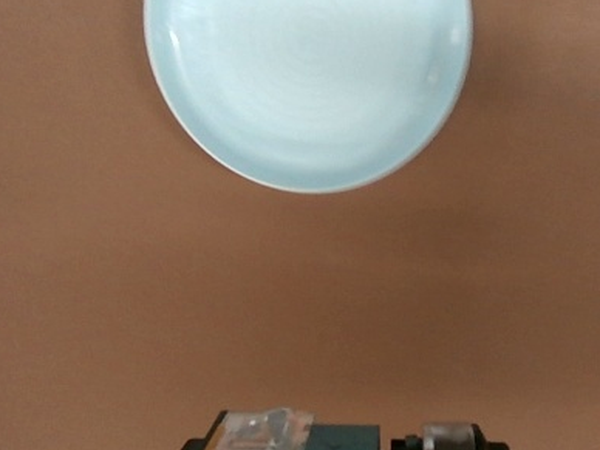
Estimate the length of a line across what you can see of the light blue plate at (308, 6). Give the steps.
True size: about 18.7 cm
Edge pixels: (146, 37), (470, 37)
Size in the image = 470 - 146 = 324 px
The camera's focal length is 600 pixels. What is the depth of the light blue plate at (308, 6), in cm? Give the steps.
Depth = focal length * true size / size in the image = 600 * 18.7 / 324 = 34.6 cm
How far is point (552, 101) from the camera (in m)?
0.40
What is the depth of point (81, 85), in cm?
34.7
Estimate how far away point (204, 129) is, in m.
0.36
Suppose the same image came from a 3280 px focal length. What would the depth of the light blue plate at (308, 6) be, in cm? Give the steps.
Depth = focal length * true size / size in the image = 3280 * 18.7 / 324 = 189.3 cm
